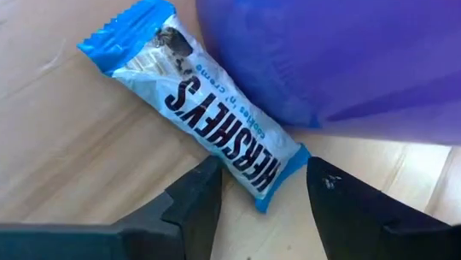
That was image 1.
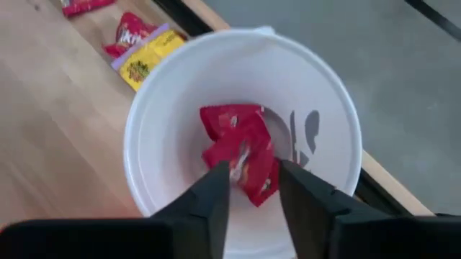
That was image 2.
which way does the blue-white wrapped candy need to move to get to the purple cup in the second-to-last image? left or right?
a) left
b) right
b
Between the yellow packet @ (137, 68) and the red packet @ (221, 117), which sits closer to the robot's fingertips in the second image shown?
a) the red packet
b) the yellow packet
a
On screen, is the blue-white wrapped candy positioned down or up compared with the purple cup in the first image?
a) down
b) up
a
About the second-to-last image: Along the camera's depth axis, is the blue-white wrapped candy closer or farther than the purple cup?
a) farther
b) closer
a
